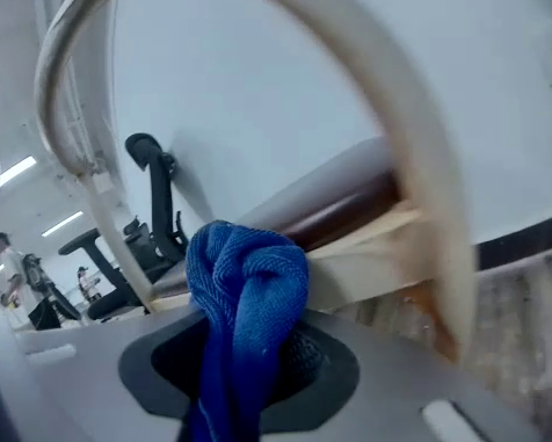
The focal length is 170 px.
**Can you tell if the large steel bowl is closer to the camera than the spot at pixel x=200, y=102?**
There isn't a large steel bowl in this view.

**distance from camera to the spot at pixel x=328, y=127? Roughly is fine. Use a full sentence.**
The distance from the camera to the spot at pixel x=328, y=127 comes out to 0.40 metres.

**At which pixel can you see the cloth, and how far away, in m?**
x=245, y=298, 0.08 metres

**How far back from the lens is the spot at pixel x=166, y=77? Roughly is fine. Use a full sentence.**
The spot at pixel x=166, y=77 is at a depth of 0.60 metres.

